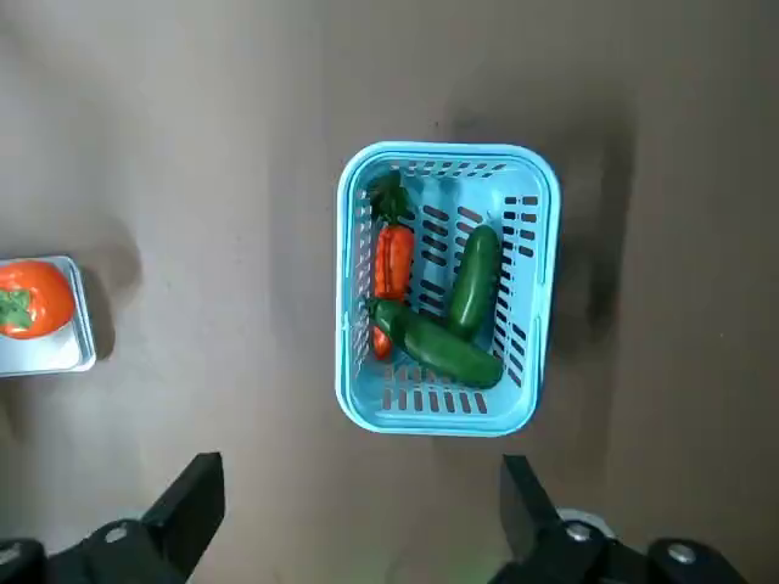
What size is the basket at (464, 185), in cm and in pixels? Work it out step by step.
Physical size ≈ 27.0 cm
Edge pixels: (441, 433), (450, 144)
Size in pixels = √((450 − 441)² + (433 − 144)²) = 289 px
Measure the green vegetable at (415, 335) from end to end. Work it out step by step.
Physical size ≈ 16.4 cm
Edge pixels: (369, 309), (496, 383)
Size in pixels = √((496 − 369)² + (383 − 309)²) = 147 px
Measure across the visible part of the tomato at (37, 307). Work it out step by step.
Physical size ≈ 8.4 cm
Edge pixels: (37, 260), (37, 336)
Size in pixels = 336 − 260 = 76 px
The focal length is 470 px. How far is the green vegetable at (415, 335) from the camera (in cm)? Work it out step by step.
Depth = focal length × physical size ÷ size in pixels = 470 × 16.4 ÷ 147 = 52.4 cm
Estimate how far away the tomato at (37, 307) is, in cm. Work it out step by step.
Depth = focal length × physical size ÷ size in pixels = 470 × 8.4 ÷ 76 = 51.9 cm
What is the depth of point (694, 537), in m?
0.65
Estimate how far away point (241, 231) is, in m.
0.58
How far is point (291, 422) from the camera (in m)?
0.63
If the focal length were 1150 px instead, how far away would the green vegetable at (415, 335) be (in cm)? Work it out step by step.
Depth = focal length × physical size ÷ size in pixels = 1150 × 16.4 ÷ 147 = 128.3 cm
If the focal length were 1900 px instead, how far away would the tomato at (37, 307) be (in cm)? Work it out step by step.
Depth = focal length × physical size ÷ size in pixels = 1900 × 8.4 ÷ 76 = 210.0 cm
